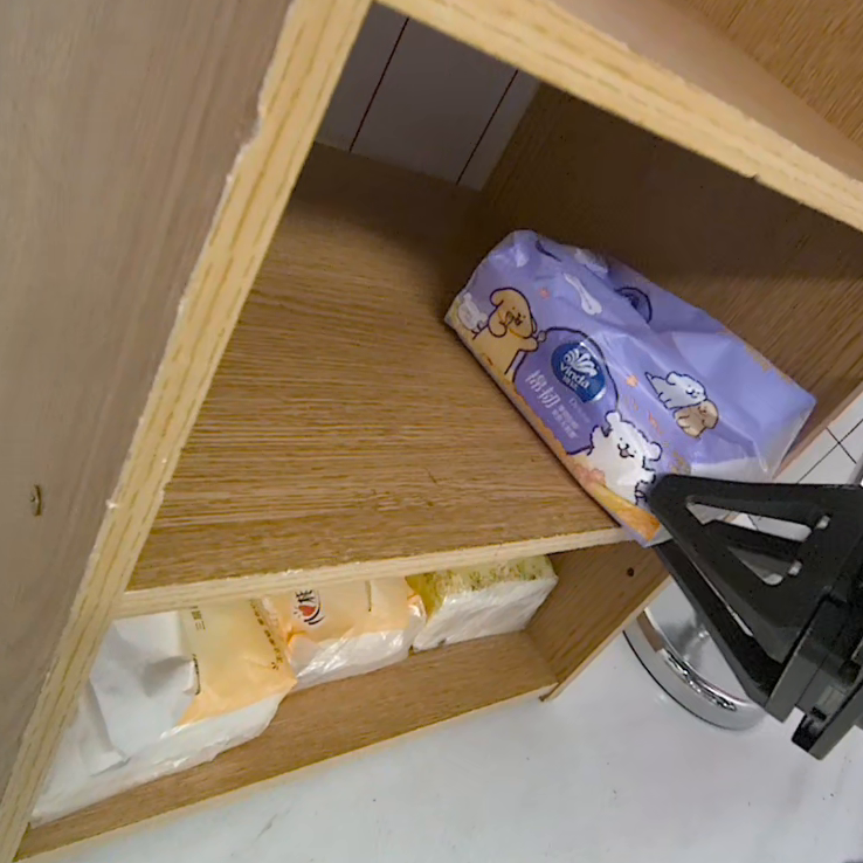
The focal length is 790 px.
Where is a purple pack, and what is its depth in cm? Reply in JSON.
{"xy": [644, 394], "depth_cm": 31.0}
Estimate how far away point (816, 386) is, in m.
0.362
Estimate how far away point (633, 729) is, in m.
0.509
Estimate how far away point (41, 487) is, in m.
0.201
